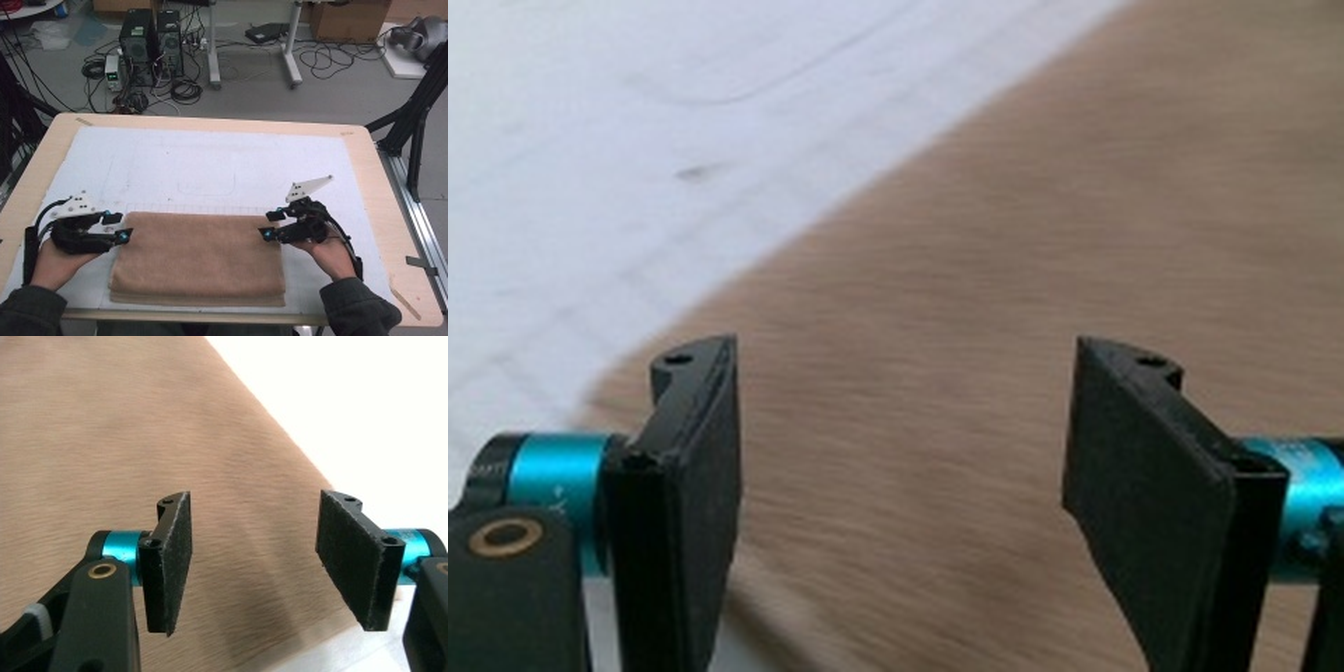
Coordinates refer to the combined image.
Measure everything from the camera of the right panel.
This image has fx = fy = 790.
The towel at 1190,200 appears at a camera distance of 25.4 centimetres.
The spot at 517,236 appears at a camera distance of 20.4 centimetres.
The spot at 1078,67 appears at a camera distance of 29.2 centimetres.
